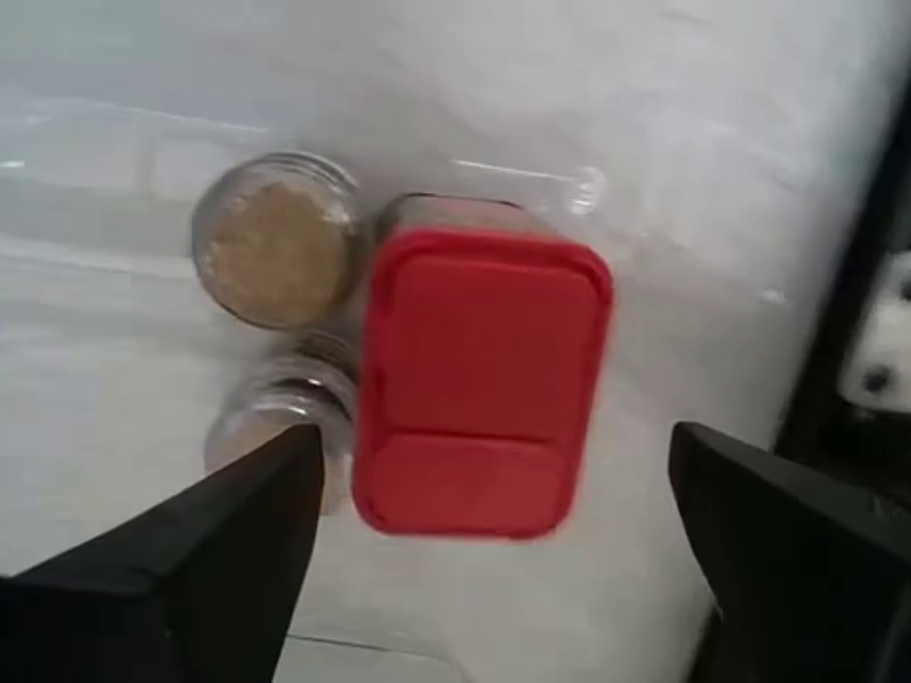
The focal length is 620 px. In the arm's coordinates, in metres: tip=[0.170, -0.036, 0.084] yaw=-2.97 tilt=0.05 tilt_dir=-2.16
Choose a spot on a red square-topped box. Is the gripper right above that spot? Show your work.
Red square-topped box: pixel (492, 300)
Spot straight below the gripper: (498, 415)
Error right in the image ≈ -0.002 m
Error up in the image ≈ 0.023 m
Image right, in the arm's axes = (cos(yaw), sin(yaw)) = (cos(-2.97), sin(-2.97)) = (-0.985, -0.171)
Image up, in the arm's axes = (-sin(yaw), cos(yaw)) = (0.171, -0.985)
Move = error right · image right + error up · image up = -0.002 · (-0.985, -0.171) + 0.023 · (0.171, -0.985) = (0.006, -0.022) m
Goal = tip + move = (0.170, -0.036) + (0.006, -0.022) = (0.176, -0.058) m
Length of the move = √(0.006² + (-0.022)²) = 0.023 m
Lined up (within 0.02 m)? 0.023 ≥ 0.02, so no
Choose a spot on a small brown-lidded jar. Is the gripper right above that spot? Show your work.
Small brown-lidded jar: pixel (279, 239)
Spot straight below the gripper: (498, 415)
Error right in the image ≈ -0.048 m
Error up in the image ≈ 0.029 m
Image right, in the arm's axes = (cos(yaw), sin(yaw)) = (cos(-2.97), sin(-2.97)) = (-0.985, -0.171)
Image up, in the arm's axes = (-sin(yaw), cos(yaw)) = (0.171, -0.985)
Move = error right · image right + error up · image up = -0.048 · (-0.985, -0.171) + 0.029 · (0.171, -0.985) = (0.052, -0.020) m
Goal = tip + move = (0.170, -0.036) + (0.052, -0.020) = (0.222, -0.056) m
Length of the move = √(0.052² + (-0.020)²) = 0.056 m
Lined up (within 0.02 m)? 0.056 ≥ 0.02, so no
